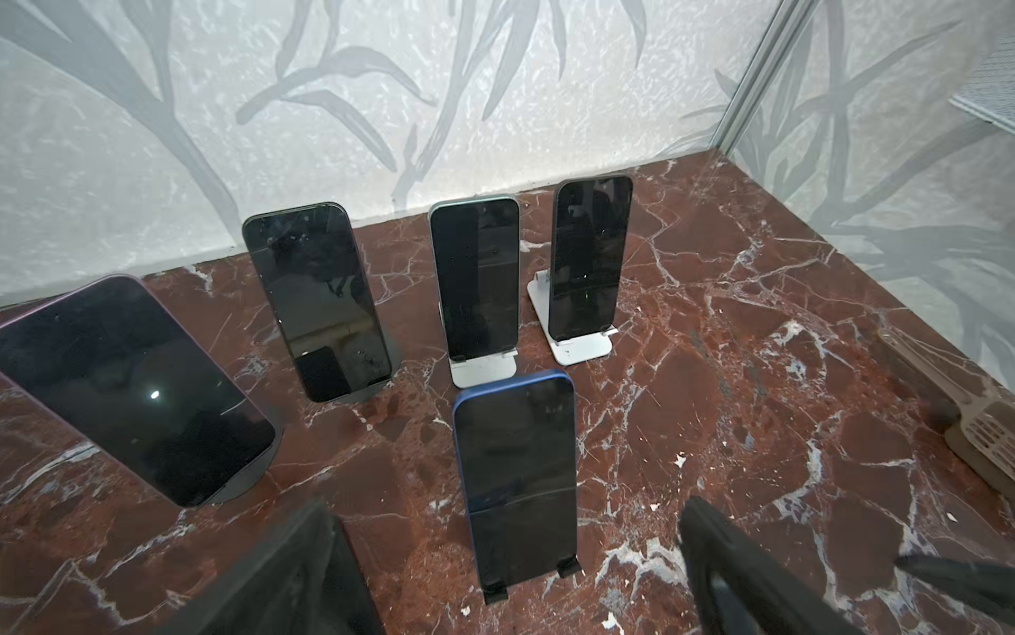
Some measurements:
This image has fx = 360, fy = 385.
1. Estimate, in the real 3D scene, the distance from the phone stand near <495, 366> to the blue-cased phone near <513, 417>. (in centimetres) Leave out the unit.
16.7
